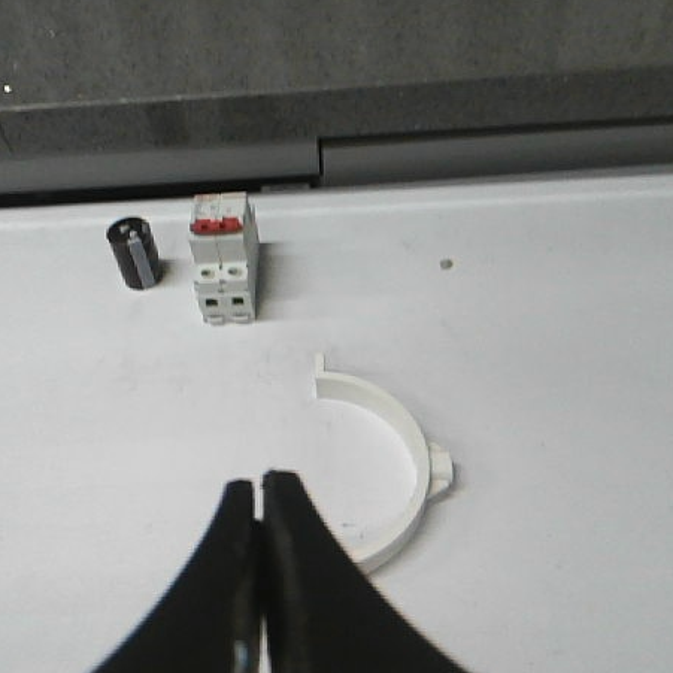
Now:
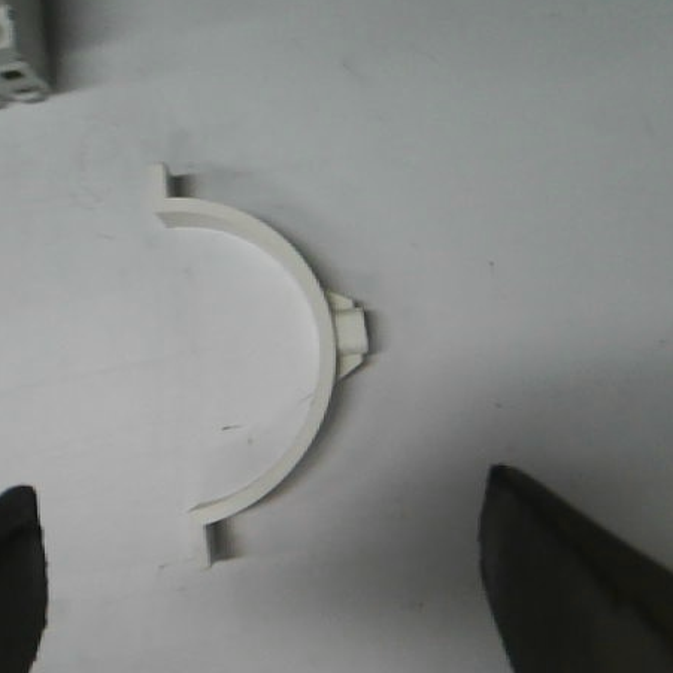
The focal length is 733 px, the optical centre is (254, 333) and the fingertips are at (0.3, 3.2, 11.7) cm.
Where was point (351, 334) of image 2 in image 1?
[442, 464]
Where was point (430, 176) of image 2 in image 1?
[499, 388]
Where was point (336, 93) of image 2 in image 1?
[436, 336]
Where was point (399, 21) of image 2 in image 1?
[479, 304]
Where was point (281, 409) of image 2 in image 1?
[386, 518]
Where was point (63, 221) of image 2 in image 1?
[249, 387]
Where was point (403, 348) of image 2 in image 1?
[476, 489]
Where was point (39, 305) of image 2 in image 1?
[224, 433]
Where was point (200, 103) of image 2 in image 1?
[348, 333]
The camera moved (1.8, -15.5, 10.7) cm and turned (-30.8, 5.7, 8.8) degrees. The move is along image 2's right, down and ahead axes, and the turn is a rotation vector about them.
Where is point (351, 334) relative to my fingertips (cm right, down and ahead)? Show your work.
Same point in image 1: (442, 464)
Lens distortion: small
With the camera's turn undone = (442, 464) rotated by (30.8, -5.7, -8.8) degrees = (360, 32)
Disparity in y = 32 − 334 = -302 px
Pixels from centre = 32 − 333 = -301 px
Depth = (focal length × move down − pixels from centre × move ahead) ÷ disparity = (733 × (-15.5) − (-301) × 10.7) ÷ (-302) = (-11361.5 − (-3220.7)) ÷ (-302) = -8140.8 ÷ (-302) = 27.0 cm
Right of the camera = (x − centre x) × depth ÷ focal length = (351 − 254) × 27.0 ÷ 733 = 3.6 cm
Down from the camera = (y − centre y) × depth ÷ focal length = (334 − 333) × 27.0 ÷ 733 = 0.0 cm
Offset = (right, down, depth) − fingertips = (3.6, 0.0, 27.0) − (0.3, 3.2, 11.7) = (3.3, -3.2, 15.3) cm
If I closed now, would that point be between the fingertips? no
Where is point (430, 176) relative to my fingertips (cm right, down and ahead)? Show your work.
Same point in image 1: (499, 388)
Lens distortion: small
With the camera's turn undone = (499, 388) rotated by (30.8, -5.7, -8.8) degrees = (418, -65)
Disparity in y = -65 − 176 = -241 px
Pixels from centre = -65 − 333 = -398 px
Depth = (focal length × move down − pixels from centre × move ahead) ÷ disparity = (733 × (-15.5) − (-398) × 10.7) ÷ (-241) = (-11361.5 − (-4258.6)) ÷ (-241) = -7102.9 ÷ (-241) = 29.5 cm
Right of the camera = (x − centre x) × depth ÷ focal length = (430 − 254) × 29.5 ÷ 733 = 7.1 cm
Down from the camera = (y − centre y) × depth ÷ focal length = (176 − 333) × 29.5 ÷ 733 = -6.3 cm
Offset = (right, down, depth) − fingertips = (7.1, -6.3, 29.5) − (0.3, 3.2, 11.7) = (6.8, -9.5, 17.8) cm
If I closed now, would that point be between the fingertips? no
